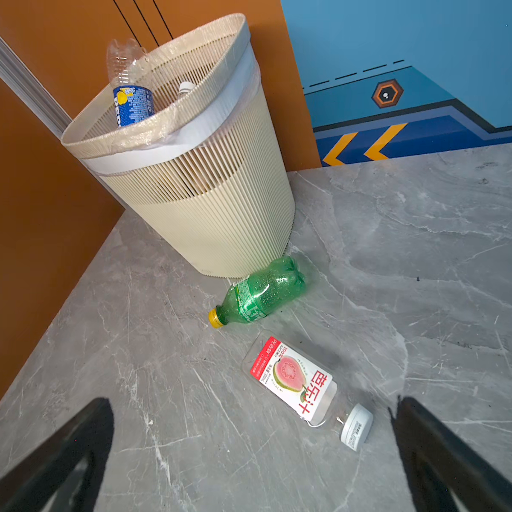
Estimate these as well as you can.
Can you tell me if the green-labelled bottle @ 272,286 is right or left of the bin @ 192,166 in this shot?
right

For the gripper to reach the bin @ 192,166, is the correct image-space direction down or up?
up

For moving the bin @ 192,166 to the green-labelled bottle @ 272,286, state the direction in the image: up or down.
down

